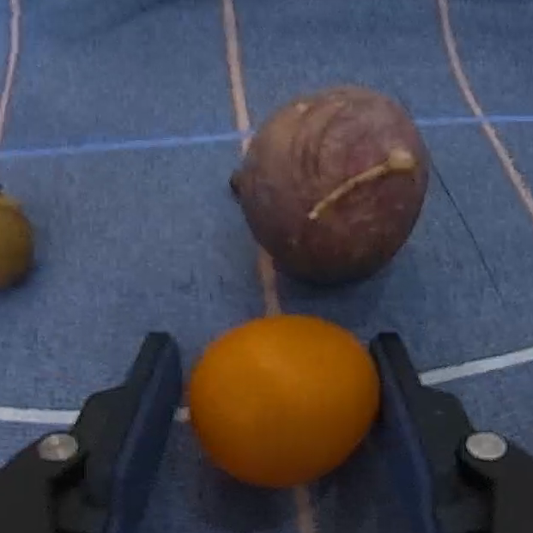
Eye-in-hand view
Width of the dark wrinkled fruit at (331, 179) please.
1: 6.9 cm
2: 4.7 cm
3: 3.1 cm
2: 4.7 cm

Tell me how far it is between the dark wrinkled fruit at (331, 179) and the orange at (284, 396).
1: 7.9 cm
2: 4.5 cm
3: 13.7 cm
2: 4.5 cm

